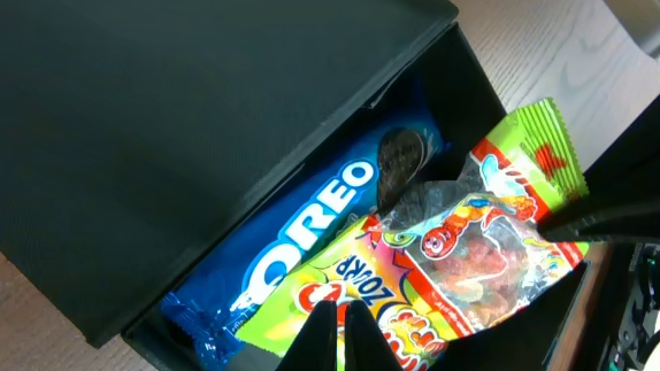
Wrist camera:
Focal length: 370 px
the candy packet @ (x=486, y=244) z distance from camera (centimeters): 17.6
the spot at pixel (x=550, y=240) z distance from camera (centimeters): 17.2
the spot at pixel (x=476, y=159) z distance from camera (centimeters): 15.3
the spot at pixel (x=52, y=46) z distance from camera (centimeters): 13.5
